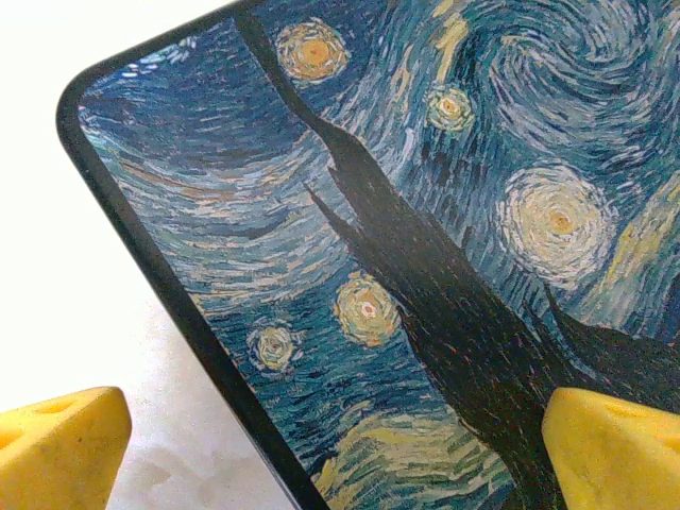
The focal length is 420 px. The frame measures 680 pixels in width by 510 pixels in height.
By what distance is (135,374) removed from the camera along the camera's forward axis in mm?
157

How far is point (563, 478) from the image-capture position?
0.289 ft

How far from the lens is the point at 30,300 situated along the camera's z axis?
15.6 centimetres

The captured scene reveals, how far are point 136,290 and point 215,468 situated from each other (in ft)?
0.242

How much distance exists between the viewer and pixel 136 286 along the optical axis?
16.3 cm

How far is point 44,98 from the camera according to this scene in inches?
6.73

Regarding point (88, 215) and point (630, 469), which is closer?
point (630, 469)

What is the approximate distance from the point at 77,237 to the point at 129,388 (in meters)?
0.062

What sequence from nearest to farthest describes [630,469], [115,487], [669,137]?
[630,469] < [669,137] < [115,487]

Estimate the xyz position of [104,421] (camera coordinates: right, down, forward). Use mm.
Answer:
(-48, 34, 86)

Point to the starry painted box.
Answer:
(425, 213)

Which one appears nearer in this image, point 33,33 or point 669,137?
point 669,137

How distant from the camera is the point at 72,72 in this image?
17.5 cm

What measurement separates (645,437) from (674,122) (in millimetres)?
89

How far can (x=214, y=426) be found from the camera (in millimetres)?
158

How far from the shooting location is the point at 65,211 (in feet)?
0.537

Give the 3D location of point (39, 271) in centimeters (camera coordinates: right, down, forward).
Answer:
(-11.2, 0.5, 15.8)

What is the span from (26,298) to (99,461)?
101 mm
